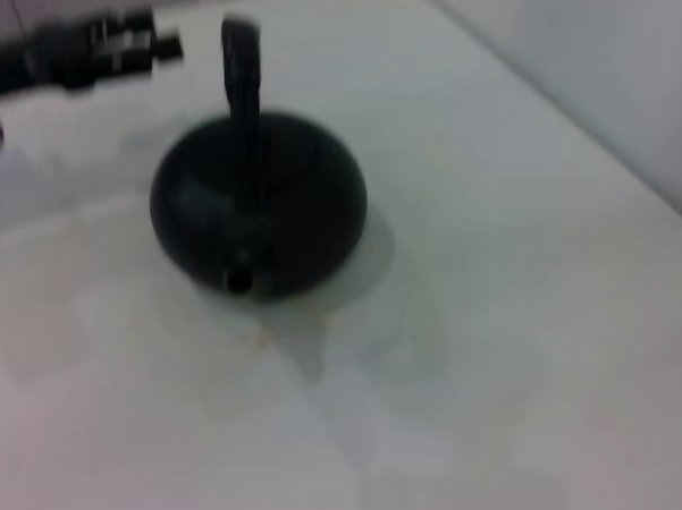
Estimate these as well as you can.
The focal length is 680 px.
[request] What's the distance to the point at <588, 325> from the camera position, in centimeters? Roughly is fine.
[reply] About 45 cm from the camera.
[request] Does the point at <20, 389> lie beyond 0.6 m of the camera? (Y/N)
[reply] N
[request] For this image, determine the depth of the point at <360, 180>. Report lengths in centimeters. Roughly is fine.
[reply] Roughly 45 cm from the viewpoint.
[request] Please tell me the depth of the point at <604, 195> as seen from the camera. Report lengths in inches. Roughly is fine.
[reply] It's roughly 21 in from the lens.
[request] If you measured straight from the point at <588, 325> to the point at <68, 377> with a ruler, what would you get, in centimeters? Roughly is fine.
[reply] Just about 33 cm.
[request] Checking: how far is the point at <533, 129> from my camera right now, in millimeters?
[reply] It's 586 mm away.
